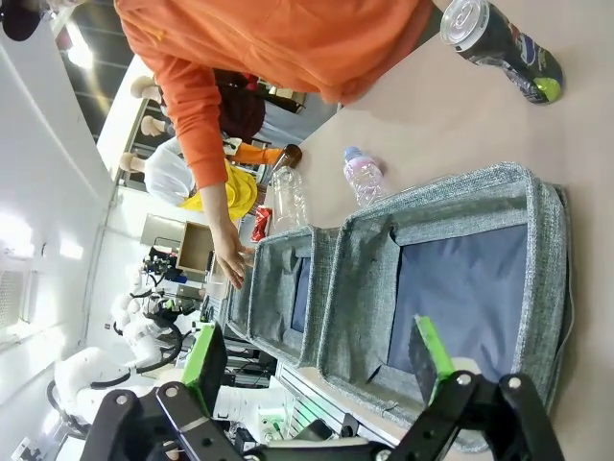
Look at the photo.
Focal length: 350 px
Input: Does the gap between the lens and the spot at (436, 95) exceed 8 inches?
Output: yes
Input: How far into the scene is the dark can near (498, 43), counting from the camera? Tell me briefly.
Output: Depth: 8.8 inches.
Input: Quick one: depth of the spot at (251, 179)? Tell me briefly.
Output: 111.3 inches, roughly.
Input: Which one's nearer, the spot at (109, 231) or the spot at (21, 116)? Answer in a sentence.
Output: The spot at (21, 116) is nearer.
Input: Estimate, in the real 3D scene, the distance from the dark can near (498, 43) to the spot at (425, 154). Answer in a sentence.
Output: It's about 9.2 inches.
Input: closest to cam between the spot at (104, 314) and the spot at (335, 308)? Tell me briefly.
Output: the spot at (335, 308)
